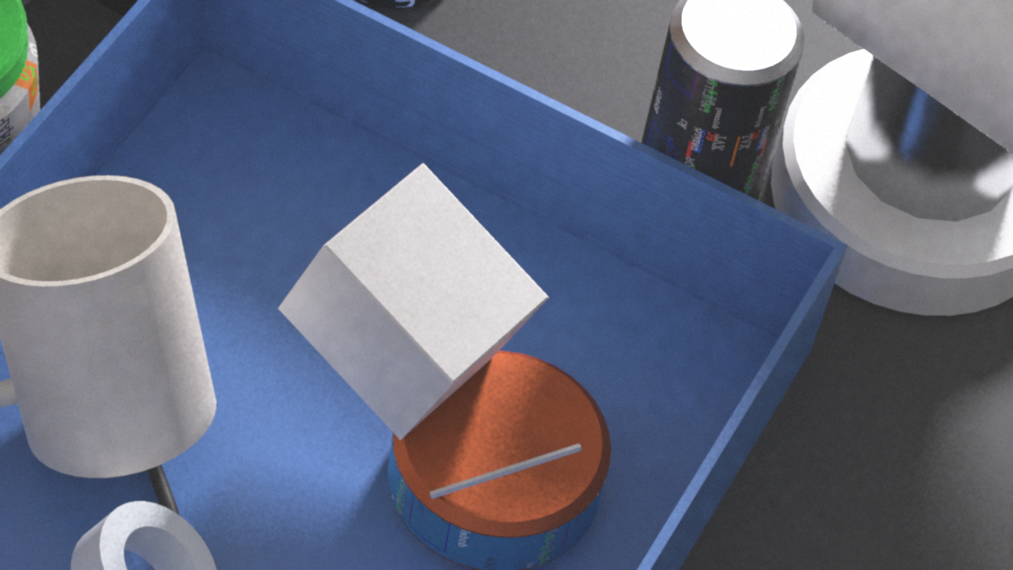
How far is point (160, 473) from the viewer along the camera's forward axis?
3.473 feet

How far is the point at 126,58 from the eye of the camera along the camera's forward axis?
111.8 centimetres

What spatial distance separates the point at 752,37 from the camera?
1.06 m

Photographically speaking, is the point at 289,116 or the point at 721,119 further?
the point at 289,116

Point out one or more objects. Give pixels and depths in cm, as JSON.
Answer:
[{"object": "box", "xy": [411, 300], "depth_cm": 99.6}, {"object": "can", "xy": [725, 87], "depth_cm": 104.9}]

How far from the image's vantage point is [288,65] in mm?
1171

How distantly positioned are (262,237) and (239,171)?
0.119 ft

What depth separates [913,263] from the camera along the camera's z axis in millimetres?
1127

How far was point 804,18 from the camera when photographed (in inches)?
49.09

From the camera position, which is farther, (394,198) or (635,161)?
(635,161)

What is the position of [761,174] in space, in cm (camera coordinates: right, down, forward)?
(10.4, -4.5, 111.0)

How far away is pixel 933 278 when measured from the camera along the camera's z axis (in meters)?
1.13

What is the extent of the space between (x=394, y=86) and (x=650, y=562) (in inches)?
10.38

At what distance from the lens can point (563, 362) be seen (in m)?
1.12

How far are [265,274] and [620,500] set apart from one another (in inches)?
6.94

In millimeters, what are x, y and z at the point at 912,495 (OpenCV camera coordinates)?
(164, 85, 1101)

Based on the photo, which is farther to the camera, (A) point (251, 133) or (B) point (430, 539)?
(A) point (251, 133)

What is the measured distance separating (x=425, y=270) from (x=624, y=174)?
0.14 m
